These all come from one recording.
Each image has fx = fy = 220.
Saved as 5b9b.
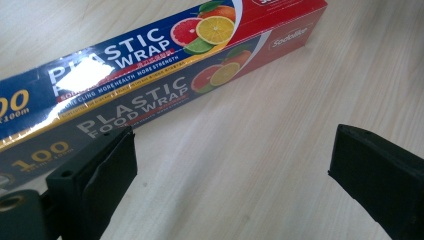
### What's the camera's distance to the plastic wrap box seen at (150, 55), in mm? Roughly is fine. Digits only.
157

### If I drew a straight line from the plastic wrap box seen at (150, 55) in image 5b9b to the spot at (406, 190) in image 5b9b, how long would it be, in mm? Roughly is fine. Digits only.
154

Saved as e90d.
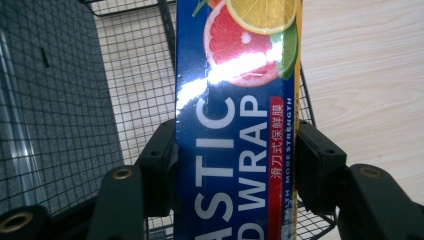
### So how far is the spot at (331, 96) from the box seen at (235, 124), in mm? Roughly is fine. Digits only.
339

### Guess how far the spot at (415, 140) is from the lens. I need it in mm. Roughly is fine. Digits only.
360

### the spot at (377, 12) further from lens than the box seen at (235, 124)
Yes.

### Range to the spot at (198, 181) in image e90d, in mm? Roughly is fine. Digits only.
81

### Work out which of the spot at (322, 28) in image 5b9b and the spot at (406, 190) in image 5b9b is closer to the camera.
spot at (406, 190) in image 5b9b

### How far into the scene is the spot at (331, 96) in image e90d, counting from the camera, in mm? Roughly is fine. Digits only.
359

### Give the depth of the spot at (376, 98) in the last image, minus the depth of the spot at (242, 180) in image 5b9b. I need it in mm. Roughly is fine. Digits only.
180

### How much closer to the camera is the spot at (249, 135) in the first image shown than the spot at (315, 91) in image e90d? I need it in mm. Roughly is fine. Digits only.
163

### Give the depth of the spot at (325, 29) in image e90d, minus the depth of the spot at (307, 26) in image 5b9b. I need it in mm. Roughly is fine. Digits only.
156

